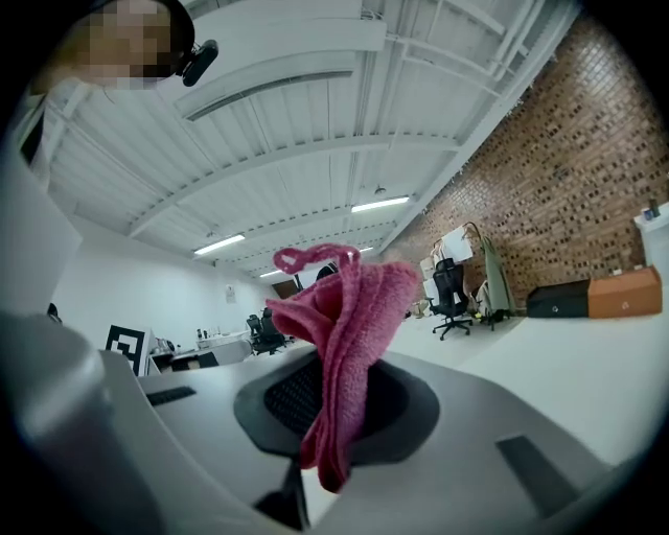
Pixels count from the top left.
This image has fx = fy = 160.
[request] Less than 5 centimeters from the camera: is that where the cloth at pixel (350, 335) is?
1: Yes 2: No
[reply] 2
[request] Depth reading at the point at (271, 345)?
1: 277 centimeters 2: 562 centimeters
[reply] 1
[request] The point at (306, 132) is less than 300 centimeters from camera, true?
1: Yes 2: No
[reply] 1
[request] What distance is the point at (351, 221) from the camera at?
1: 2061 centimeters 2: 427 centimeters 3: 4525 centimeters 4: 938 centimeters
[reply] 2
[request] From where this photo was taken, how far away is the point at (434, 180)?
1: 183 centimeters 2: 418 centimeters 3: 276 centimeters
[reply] 3
